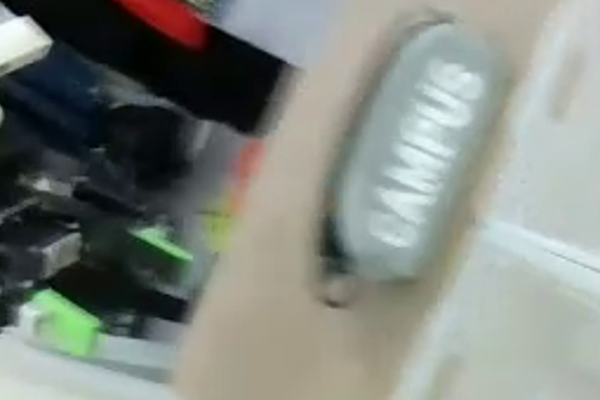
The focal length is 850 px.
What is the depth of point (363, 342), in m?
0.702
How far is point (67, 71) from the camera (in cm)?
173.2
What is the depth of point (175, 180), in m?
3.134
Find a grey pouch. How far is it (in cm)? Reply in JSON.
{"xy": [427, 114], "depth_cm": 65.0}
